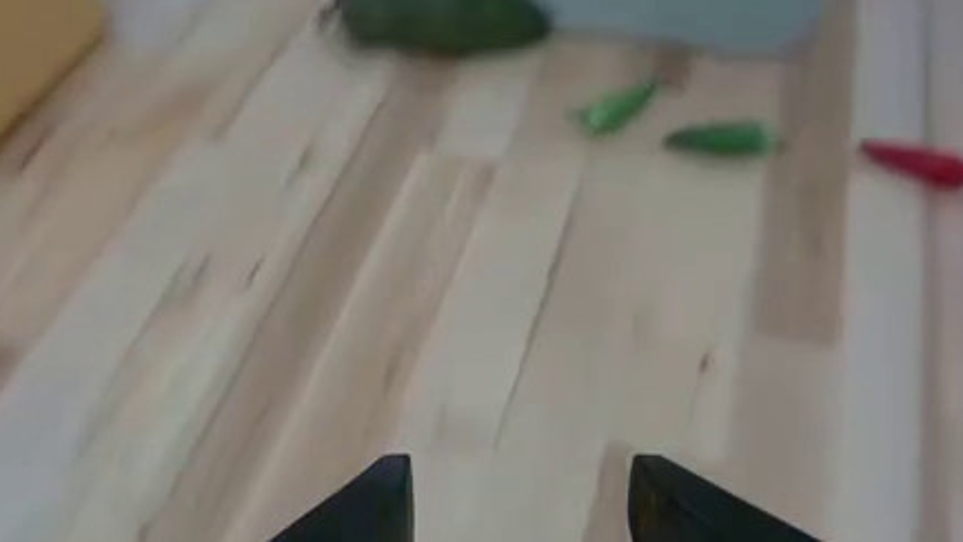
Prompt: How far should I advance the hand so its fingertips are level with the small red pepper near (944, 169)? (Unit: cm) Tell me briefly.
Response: 27.3 centimeters from the fingertips.

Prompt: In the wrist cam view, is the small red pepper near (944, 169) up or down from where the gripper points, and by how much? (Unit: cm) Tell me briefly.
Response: Target offset 2.7 centimeters up.

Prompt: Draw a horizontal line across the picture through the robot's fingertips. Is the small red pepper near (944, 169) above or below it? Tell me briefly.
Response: In the picture, the small red pepper near (944, 169) is above the robot's fingertips.

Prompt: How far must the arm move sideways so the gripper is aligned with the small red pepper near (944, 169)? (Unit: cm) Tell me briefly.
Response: 23.4 centimeters right, approximately.

